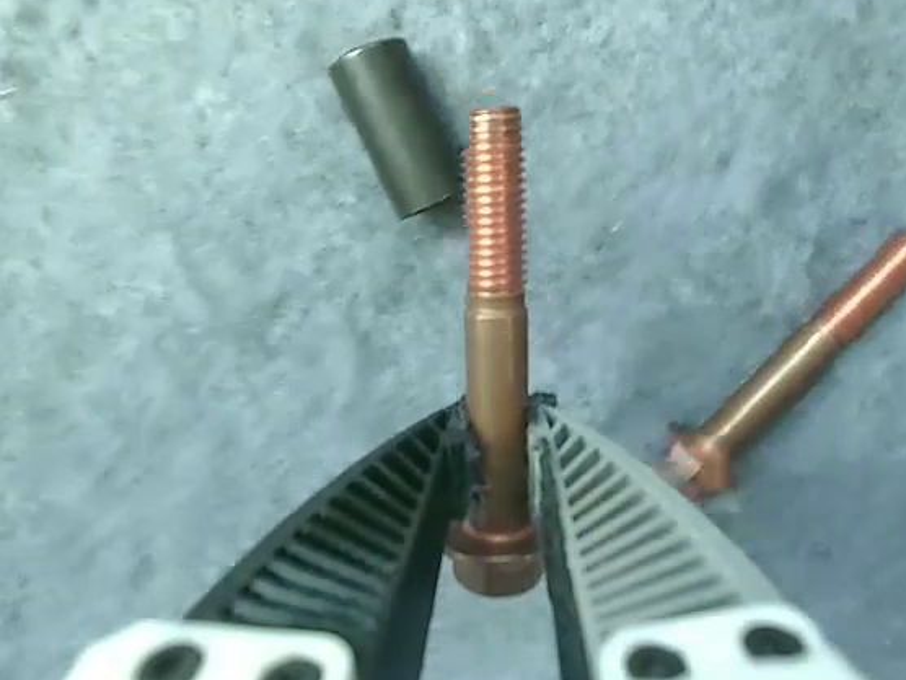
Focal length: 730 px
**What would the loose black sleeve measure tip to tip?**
Around 34 mm.

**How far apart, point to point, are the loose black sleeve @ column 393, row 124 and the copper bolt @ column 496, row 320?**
Around 58 mm.

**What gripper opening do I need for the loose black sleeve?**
Around 16 mm.

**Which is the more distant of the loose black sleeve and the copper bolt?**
The loose black sleeve.

